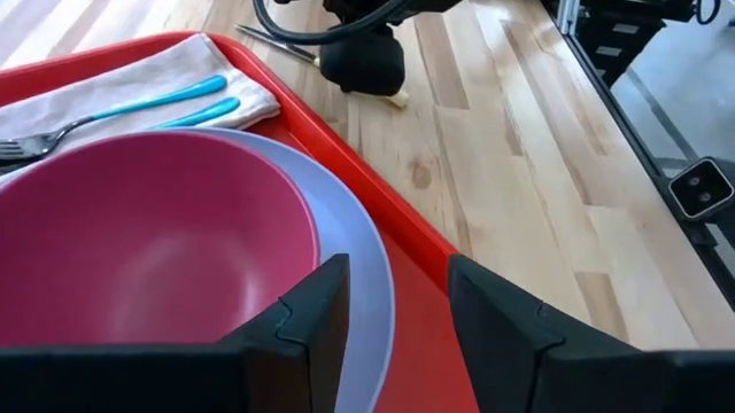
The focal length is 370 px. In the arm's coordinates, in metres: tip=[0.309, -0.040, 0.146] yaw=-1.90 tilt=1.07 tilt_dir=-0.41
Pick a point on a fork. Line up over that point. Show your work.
Fork: at (26, 148)
Where the gripper would land: (359, 384)
Error right in the picture ≈ -0.252 m
Error up in the picture ≈ 0.157 m
Picture right, in the arm's axes = (cos(yaw), sin(yaw)) = (cos(-1.90), sin(-1.90)) = (-0.323, -0.946)
Picture up, in the arm's axes = (-sin(yaw), cos(yaw)) = (0.946, -0.323)
Move = error right × picture right + error up × picture up = -0.252 × (-0.323, -0.946) + 0.157 × (0.946, -0.323) = (0.230, 0.188) m
New position = tip + move = (0.309, -0.040) + (0.230, 0.188) = (0.539, 0.148) m
Length of the move = √(0.230² + 0.188²) = 0.297 m
Lined up before the move (within 0.02 m)? 0.297 ≥ 0.02, so no
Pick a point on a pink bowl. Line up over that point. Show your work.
Pink bowl: at (159, 233)
Where the gripper would land: (359, 384)
Error right in the picture ≈ -0.127 m
Error up in the picture ≈ 0.081 m
Picture right, in the arm's axes = (cos(yaw), sin(yaw)) = (cos(-1.90), sin(-1.90)) = (-0.323, -0.946)
Picture up, in the arm's axes = (-sin(yaw), cos(yaw)) = (0.946, -0.323)
Move = error right × picture right + error up × picture up = -0.127 × (-0.323, -0.946) + 0.081 × (0.946, -0.323) = (0.118, 0.094) m
New position = tip + move = (0.309, -0.040) + (0.118, 0.094) = (0.427, 0.054) m
Length of the move = √(0.118² + 0.094²) = 0.151 m
Lined up before the move (within 0.02 m)? 0.151 ≥ 0.02, so no
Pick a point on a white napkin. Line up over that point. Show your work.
White napkin: at (177, 68)
Where the gripper would land: (359, 384)
Error right in the picture ≈ -0.180 m
Error up in the picture ≈ 0.274 m
Picture right, in the arm's axes = (cos(yaw), sin(yaw)) = (cos(-1.90), sin(-1.90)) = (-0.323, -0.946)
Picture up, in the arm's axes = (-sin(yaw), cos(yaw)) = (0.946, -0.323)
Move = error right × picture right + error up × picture up = -0.180 × (-0.323, -0.946) + 0.274 × (0.946, -0.323) = (0.317, 0.082) m
New position = tip + move = (0.309, -0.040) + (0.317, 0.082) = (0.626, 0.042) m
Length of the move = √(0.317² + 0.082²) = 0.327 m
Lined up before the move (within 0.02 m)? 0.327 ≥ 0.02, so no
